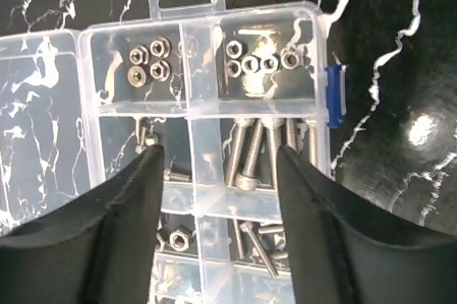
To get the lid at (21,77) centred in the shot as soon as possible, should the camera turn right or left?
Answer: Left
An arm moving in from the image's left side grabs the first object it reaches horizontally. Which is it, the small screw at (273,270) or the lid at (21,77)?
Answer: The lid
